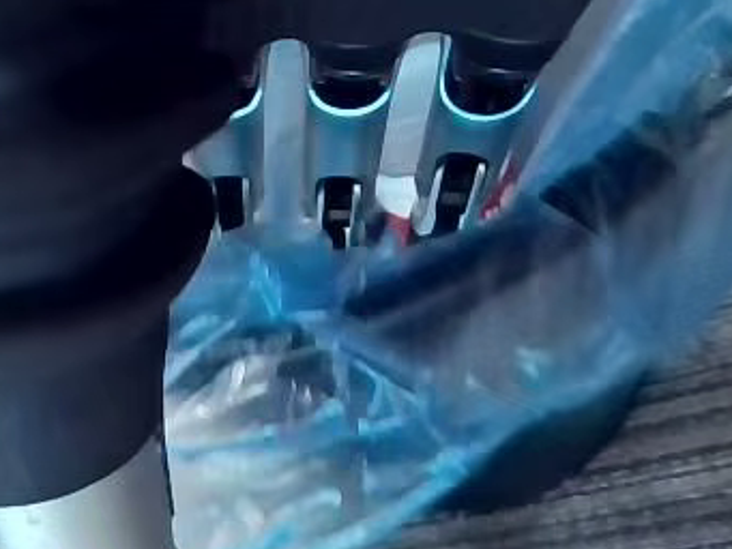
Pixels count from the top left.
What's the z-distance of the point at (x=522, y=127) from the camera?
a: 127 millimetres b: 58 millimetres
=> a
Next: depth of the point at (x=325, y=101) minus depth of the point at (x=9, y=331).
a: 50 millimetres b: 30 millimetres
=> a
How distant is the point at (x=104, y=309) from the point at (x=9, y=331)?
=> 10 millimetres.
Could you estimate how far the point at (x=383, y=221) is from the camera?
a: 152 millimetres b: 300 millimetres
=> a
